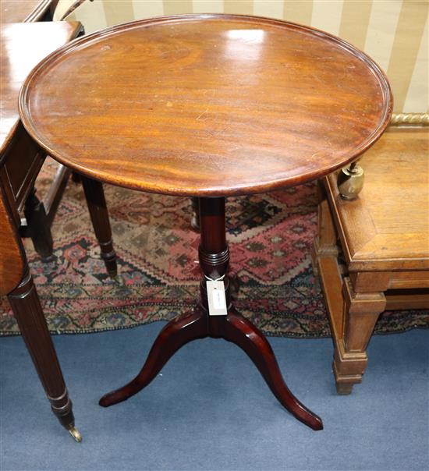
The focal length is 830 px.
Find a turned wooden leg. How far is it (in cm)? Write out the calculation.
Location: (42, 350)
Opposite edges: (26, 267), (78, 440)
Apparent size = √((78 - 26)² + (440 - 267)²) = 181 px
Physical size ≈ 35.2 cm
Depth = focal length × physical size / apparent size = 830 × 35.2 / 181 = 161.4 cm
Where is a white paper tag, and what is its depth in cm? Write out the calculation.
Location: (216, 298)
Opposite edges: (214, 281), (218, 315)
Apparent size = √((218 - 214)² + (315 - 281)²) = 34 px
Physical size ≈ 6.8 cm
Depth = focal length × physical size / apparent size = 830 × 6.8 / 34 = 166.0 cm
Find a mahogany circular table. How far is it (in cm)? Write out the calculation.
Location: (207, 136)
Opposite edges: (110, 30), (322, 426)
Apparent size = √((322 - 110)² + (426 - 30)²) = 449 px
Physical size ≈ 81.5 cm
Depth = focal length × physical size / apparent size = 830 × 81.5 / 449 = 150.7 cm
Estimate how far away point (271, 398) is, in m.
1.879
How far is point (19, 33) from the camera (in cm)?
174.4
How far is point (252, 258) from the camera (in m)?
2.221
